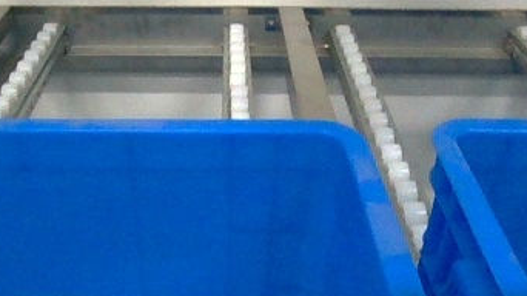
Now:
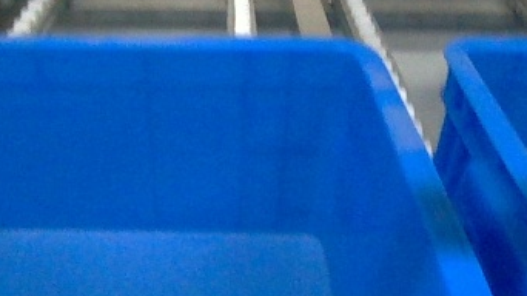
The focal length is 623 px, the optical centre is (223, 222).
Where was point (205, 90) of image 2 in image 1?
[191, 172]
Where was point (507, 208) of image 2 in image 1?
out of view
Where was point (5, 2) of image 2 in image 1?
[3, 49]
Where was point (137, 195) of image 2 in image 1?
[124, 271]
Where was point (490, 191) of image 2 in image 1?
[479, 295]
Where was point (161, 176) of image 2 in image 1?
[147, 254]
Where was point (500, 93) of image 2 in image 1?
[491, 172]
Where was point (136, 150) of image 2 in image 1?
[122, 229]
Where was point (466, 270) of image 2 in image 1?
out of view
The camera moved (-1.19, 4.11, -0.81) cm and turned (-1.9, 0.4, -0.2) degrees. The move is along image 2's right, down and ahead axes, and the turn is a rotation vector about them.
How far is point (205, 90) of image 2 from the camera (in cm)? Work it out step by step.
In image 1: (191, 172)
Lens distortion: small
Without the rotation = (191, 172) rotated by (1.9, -0.4, 0.2) degrees = (187, 151)
Parallax in y = 151 - 90 = 61 px
Pixels from centre = 151 - 222 = -71 px
Depth = (focal length × move down - pixels from centre × move ahead) / parallax = (623 × 4.11 - (-71) × (-0.81)) / 61 = (2560.53 - 57.51) / 61 = 2503.02 / 61 = 41.0 cm
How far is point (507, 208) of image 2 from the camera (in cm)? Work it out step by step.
In image 1: out of view, so can't triangulate
Estimated depth ≈ 29.2 cm
